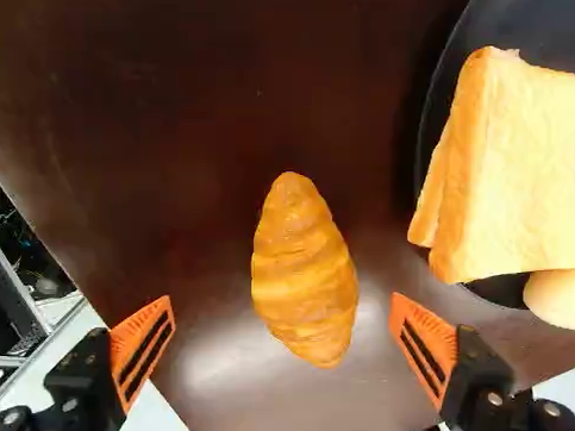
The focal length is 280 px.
farther from camera: pixel 67,408 or pixel 295,108? -> pixel 295,108
So how far away from us is the croissant at 306,273 in this picture? A rough figure will do. -> approx. 156 mm
Let me know whether the black plate at 542,7 is farther from the camera than 330 mm. Answer yes or no. -> no
Now find how far pixel 524,143 is from the croissant at 306,273. A rough figure will do. -> approx. 128 mm
What's the z-distance of pixel 16,164 from the camera? A rough figure will do. -> approx. 162 mm
